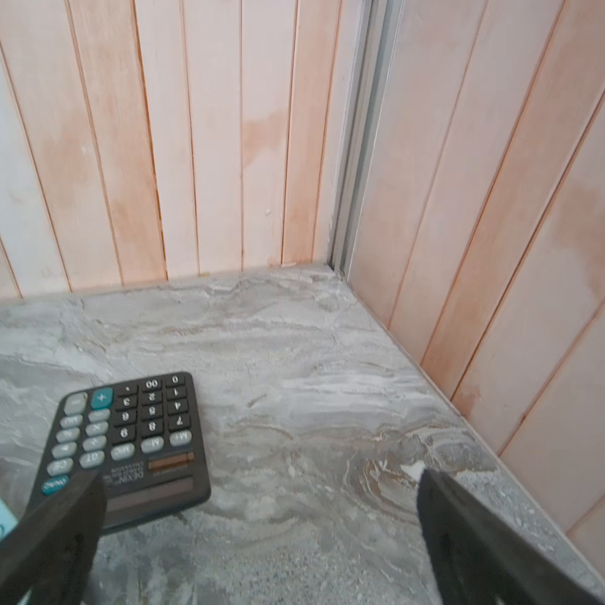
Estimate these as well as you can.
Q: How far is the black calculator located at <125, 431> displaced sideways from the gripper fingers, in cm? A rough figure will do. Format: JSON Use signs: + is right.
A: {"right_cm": -12}
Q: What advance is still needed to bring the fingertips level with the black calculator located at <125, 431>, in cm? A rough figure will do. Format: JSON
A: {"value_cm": 14}
